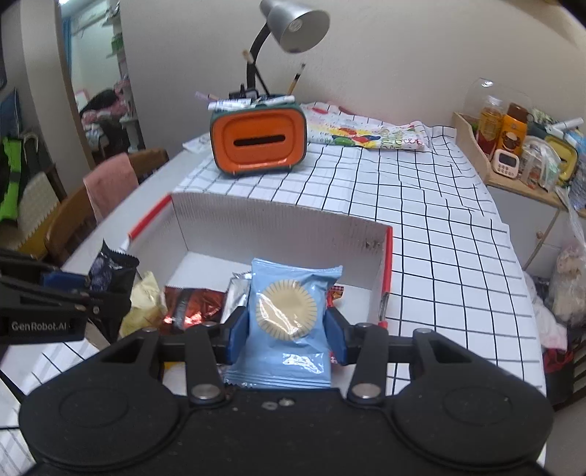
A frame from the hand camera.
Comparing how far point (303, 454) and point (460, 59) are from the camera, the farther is point (460, 59).
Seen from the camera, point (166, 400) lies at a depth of 4.9 cm.
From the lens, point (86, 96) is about 261.5 cm away.
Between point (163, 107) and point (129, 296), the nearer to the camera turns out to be point (129, 296).
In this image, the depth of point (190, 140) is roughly 102.6 cm.
